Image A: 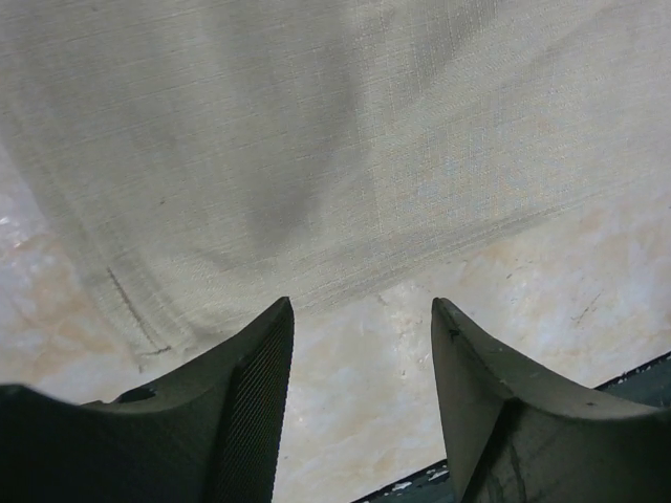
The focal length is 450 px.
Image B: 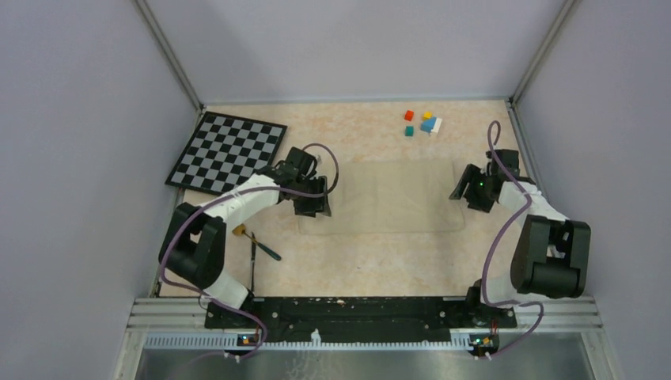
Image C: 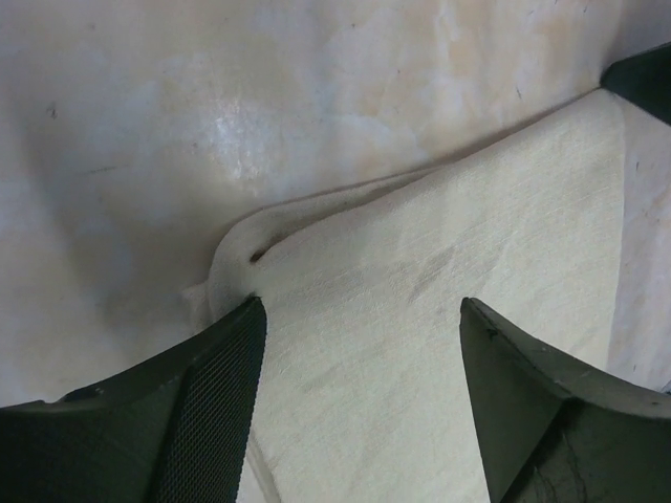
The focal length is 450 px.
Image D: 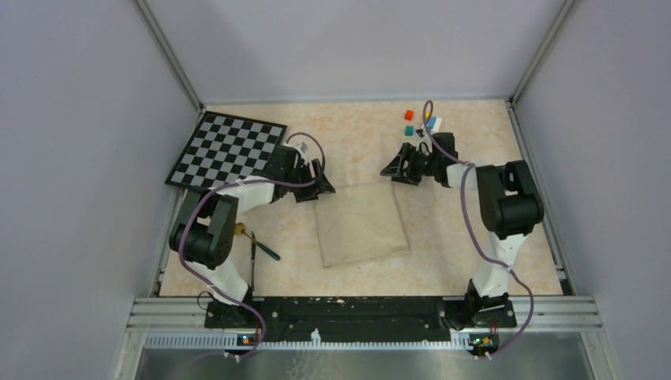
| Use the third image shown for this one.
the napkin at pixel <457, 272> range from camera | 0.218 m |
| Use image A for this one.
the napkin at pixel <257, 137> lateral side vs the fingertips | Left |
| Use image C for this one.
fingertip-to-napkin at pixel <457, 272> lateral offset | 0.045 m to the right |
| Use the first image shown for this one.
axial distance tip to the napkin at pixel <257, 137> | 0.055 m |
